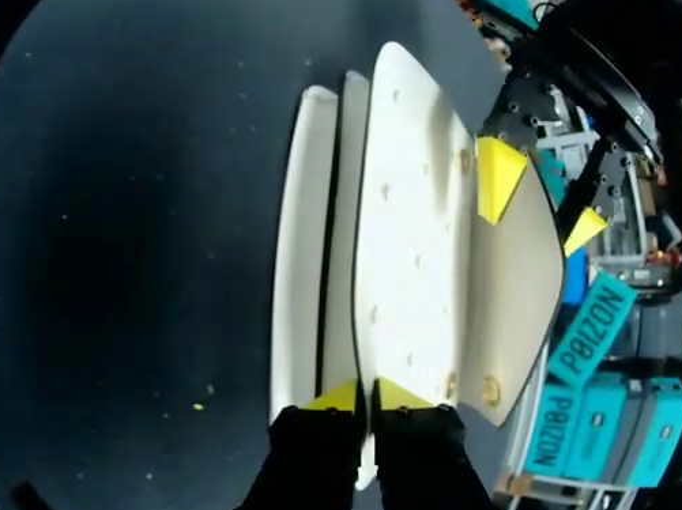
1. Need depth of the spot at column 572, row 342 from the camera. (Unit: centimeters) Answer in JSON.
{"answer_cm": 62.2}
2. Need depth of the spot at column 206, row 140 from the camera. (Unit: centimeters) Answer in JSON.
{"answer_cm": 11.3}
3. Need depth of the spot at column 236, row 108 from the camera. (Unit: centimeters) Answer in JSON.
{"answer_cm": 12.2}
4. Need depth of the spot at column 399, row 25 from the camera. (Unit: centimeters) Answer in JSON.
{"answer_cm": 22.4}
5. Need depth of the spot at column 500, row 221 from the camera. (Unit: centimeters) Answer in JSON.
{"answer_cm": 13.2}
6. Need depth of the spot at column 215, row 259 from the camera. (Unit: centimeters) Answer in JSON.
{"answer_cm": 11.5}
